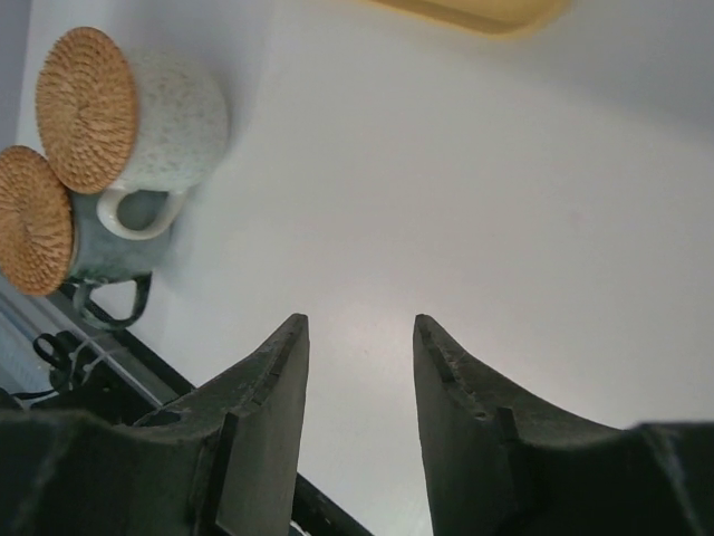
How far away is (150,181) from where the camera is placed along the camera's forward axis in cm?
32.1

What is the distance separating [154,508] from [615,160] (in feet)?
0.824

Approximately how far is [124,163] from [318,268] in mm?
137

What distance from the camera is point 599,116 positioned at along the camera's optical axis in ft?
0.773

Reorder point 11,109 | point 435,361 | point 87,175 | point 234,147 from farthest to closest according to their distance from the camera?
point 11,109 > point 234,147 > point 87,175 > point 435,361

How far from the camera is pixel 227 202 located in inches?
14.59

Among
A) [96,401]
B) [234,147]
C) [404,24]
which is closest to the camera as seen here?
[404,24]

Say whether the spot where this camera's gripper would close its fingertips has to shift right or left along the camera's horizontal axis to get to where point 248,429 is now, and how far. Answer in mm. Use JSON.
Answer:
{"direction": "left", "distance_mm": 17}

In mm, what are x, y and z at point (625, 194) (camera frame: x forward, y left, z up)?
(234, -133, 36)

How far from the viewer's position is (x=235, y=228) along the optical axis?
1.213 ft

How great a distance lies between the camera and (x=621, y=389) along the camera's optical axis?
9.71 inches

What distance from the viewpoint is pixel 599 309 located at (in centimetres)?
24.7

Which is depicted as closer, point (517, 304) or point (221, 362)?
point (517, 304)

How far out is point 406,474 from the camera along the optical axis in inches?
12.61

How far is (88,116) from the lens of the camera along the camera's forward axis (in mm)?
293

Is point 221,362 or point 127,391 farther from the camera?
point 127,391

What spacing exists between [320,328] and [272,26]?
0.691ft

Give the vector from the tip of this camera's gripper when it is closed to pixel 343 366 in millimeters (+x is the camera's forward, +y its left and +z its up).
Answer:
(186, 11, -52)

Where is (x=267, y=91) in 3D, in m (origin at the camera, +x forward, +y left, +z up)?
(0.338, 0.063, 0.124)

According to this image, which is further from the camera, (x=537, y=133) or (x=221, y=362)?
(x=221, y=362)

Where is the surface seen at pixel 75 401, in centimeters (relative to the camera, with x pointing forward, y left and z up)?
(44.1, 25.7, -12.2)

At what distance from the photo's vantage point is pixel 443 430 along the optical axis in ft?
0.309

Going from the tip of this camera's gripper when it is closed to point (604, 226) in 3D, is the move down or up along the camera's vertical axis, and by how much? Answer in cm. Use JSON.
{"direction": "up", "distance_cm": 3.8}

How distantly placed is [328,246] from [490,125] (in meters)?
0.130

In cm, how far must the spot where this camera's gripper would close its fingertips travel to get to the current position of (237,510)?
8.8

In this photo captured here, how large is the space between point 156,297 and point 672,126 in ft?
1.301

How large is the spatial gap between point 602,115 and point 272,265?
0.761 feet
